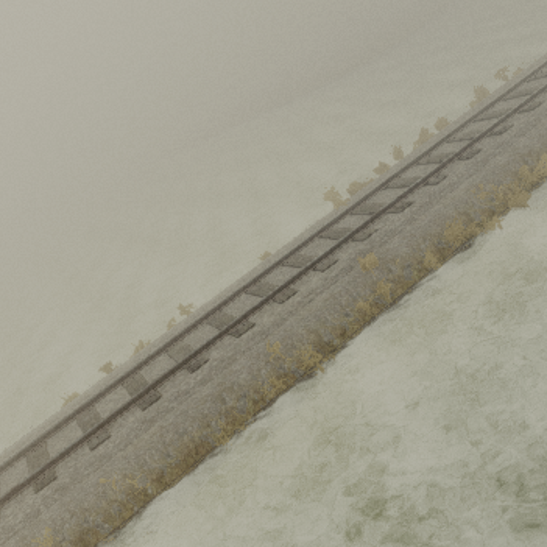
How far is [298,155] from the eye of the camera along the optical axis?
3231 cm

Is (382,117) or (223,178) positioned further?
(223,178)

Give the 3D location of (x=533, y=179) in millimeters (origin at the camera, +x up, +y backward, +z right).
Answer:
(2206, -13428, 6365)

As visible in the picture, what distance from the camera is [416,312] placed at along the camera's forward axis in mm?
11605

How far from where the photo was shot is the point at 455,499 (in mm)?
7150

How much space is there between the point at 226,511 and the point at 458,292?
22.8 feet

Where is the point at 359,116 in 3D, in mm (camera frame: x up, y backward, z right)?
(9566, -33190, 5149)

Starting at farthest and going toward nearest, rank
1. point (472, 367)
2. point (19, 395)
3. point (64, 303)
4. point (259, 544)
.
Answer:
point (64, 303)
point (19, 395)
point (472, 367)
point (259, 544)

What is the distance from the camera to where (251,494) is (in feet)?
29.4

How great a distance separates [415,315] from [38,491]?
360 inches

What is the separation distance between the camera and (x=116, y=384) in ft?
40.8

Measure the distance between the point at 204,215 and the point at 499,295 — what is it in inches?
877

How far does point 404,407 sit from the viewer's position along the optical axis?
9226 mm

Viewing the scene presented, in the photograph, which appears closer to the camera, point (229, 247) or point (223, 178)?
point (229, 247)

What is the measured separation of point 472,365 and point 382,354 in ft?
6.51

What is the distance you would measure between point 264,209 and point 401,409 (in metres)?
17.2

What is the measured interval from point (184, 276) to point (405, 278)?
12.6 m

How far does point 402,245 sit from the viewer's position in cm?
1268

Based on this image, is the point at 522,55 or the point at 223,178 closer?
the point at 522,55

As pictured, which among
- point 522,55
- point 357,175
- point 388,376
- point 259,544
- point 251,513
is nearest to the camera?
point 259,544

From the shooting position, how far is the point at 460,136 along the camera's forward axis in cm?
1716
